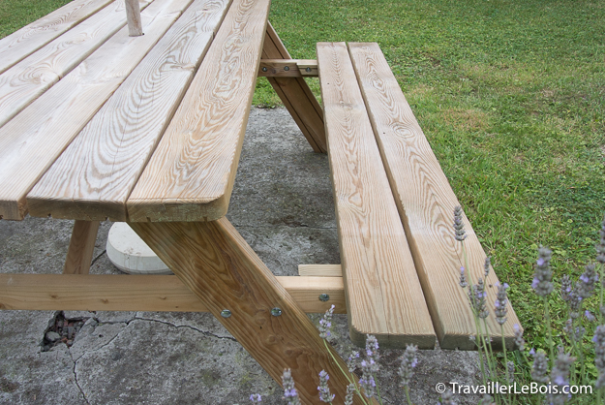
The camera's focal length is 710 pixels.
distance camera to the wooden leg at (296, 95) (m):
3.3
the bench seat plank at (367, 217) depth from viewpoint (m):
1.8
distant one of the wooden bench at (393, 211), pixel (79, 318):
pixel (79, 318)
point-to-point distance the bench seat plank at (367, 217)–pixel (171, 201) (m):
0.5
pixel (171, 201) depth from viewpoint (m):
1.4
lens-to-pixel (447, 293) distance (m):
1.5
